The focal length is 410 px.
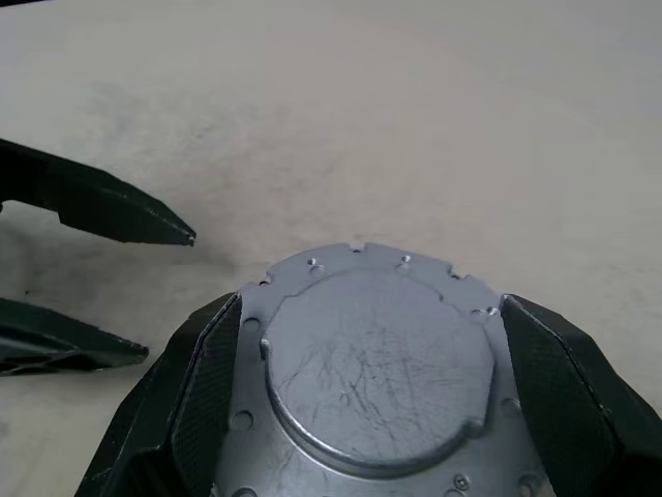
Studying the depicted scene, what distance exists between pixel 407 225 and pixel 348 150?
0.061 m

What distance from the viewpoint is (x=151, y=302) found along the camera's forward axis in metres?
0.142

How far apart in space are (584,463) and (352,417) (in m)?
0.042

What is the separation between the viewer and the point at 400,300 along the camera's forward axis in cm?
10.7

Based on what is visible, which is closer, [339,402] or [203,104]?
[339,402]

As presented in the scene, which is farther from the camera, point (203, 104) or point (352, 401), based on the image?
point (203, 104)

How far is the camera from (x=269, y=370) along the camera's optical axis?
94 mm

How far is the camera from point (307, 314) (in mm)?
104

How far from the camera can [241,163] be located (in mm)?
203

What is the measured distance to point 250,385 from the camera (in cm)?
9.6

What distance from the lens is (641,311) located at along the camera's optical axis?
0.451 feet

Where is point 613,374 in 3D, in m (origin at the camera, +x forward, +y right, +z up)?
(0.071, 0.050, -0.022)

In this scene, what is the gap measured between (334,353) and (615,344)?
97 millimetres

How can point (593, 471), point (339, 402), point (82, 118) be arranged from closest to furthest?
point (593, 471), point (339, 402), point (82, 118)

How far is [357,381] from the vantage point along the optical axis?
92mm

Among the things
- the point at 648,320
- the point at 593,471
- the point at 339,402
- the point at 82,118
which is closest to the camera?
the point at 593,471

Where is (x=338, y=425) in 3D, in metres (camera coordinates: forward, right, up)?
(0.084, 0.002, -0.036)

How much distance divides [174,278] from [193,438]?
0.296 feet

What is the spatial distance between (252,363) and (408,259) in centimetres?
5.5

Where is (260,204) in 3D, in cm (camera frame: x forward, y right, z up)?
(18.0, -2.9, 1.9)

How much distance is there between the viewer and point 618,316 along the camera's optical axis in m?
0.136

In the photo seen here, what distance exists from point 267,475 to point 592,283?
0.129 meters

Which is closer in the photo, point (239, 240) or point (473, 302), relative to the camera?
point (473, 302)
